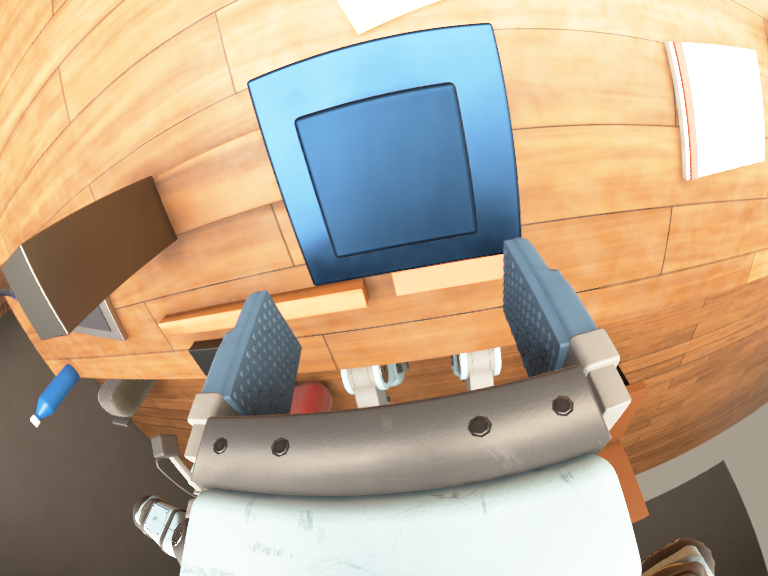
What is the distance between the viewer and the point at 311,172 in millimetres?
94

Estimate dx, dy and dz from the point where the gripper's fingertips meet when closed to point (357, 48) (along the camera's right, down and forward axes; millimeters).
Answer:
(-12, -94, -36)

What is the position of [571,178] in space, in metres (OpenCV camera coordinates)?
(0.232, -0.136, 0.333)

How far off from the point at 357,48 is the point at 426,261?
9.4 centimetres

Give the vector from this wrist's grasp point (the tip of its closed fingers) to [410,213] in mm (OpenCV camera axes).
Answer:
(6, -29, -32)

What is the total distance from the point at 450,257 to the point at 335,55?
0.097 m

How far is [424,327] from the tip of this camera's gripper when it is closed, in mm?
340

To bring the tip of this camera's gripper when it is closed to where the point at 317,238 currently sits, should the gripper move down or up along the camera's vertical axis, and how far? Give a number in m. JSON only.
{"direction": "up", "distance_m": 0.027}

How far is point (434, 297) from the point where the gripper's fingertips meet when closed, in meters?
0.311

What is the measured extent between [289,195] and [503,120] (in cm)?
9.3

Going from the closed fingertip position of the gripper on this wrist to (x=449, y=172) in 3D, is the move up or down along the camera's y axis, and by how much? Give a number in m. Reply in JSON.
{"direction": "up", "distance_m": 0.040}

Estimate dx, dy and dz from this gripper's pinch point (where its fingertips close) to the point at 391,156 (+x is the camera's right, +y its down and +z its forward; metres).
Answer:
(0.000, -0.044, -0.041)

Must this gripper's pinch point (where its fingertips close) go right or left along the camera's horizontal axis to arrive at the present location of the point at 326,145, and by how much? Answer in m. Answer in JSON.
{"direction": "left", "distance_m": 0.020}

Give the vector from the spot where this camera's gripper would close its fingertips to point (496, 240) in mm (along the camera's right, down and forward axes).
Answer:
(47, -26, 2)

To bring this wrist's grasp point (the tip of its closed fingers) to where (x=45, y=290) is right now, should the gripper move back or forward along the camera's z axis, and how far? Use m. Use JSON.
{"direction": "forward", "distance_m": 0.044}

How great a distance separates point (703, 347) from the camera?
1.436m

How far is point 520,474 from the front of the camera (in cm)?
4.9

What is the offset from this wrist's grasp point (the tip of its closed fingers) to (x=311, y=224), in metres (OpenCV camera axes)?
(-0.034, -0.033, 0.003)

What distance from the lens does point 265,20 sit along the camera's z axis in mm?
254

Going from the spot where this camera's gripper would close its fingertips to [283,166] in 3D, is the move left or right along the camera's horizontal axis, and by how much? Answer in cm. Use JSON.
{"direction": "left", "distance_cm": 4.4}
